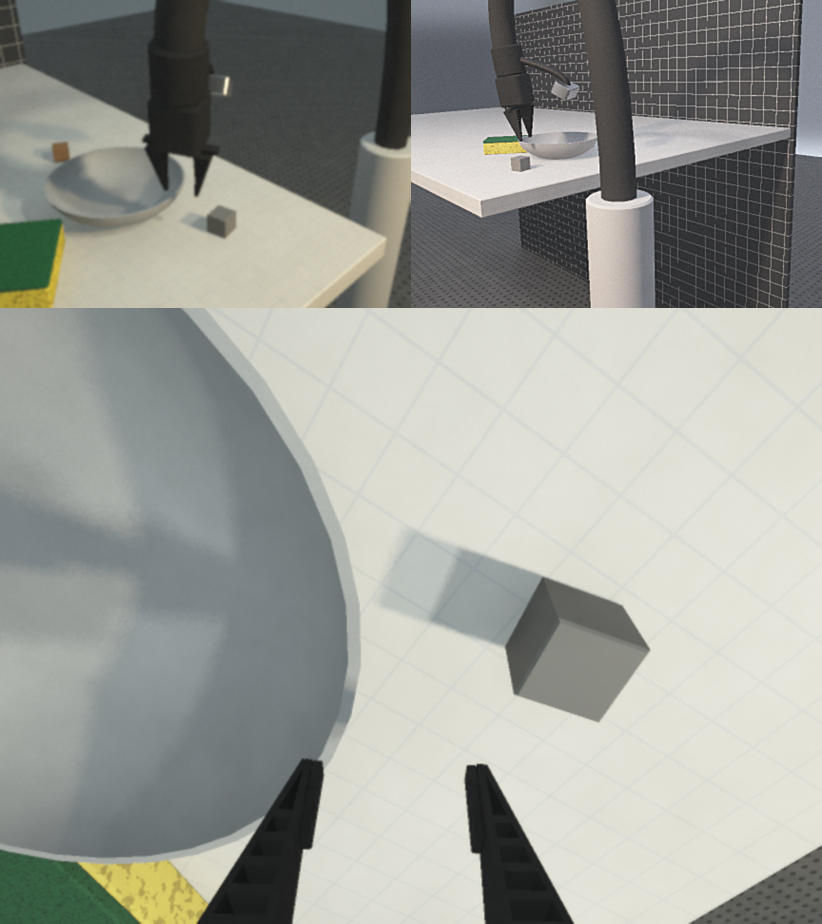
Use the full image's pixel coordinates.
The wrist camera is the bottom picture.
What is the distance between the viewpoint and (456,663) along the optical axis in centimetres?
16.9

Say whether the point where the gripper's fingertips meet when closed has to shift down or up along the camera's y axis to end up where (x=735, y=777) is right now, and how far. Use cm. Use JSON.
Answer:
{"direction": "down", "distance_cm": 2.3}

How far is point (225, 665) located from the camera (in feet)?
0.55

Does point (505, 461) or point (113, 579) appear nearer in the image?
point (505, 461)

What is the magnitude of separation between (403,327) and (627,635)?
3.74 inches

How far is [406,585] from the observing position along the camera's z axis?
15.6cm

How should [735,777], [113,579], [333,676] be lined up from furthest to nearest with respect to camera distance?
[735,777], [113,579], [333,676]

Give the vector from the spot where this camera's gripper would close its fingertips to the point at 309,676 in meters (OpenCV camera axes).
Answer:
(-0.025, -0.019, 0.026)

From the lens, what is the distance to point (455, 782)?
7.68 inches

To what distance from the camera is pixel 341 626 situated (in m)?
0.12

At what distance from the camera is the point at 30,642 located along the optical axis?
0.17 m

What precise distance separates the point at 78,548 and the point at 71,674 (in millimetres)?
49

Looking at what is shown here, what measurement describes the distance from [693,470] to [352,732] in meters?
0.13

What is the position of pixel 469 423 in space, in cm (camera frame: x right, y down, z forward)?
(1.5, -5.0, 13.3)

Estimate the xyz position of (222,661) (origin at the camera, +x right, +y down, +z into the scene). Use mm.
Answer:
(-61, 15, 166)

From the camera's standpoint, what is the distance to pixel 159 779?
172 mm

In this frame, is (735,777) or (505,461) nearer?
(505,461)

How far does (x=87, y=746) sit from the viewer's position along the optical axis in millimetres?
176

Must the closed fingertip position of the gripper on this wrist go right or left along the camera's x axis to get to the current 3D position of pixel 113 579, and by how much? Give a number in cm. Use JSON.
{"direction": "left", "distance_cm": 8.6}

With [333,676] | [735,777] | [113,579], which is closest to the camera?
[333,676]

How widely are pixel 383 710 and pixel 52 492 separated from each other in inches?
4.67

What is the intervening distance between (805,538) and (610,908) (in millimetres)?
174

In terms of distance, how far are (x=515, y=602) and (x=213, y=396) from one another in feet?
0.32

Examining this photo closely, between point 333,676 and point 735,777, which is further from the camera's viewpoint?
point 735,777

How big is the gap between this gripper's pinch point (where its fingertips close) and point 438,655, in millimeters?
55

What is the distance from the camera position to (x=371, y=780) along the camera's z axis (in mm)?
198

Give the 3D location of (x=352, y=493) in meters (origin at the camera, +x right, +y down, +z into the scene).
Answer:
(-0.016, -0.034, 0.144)
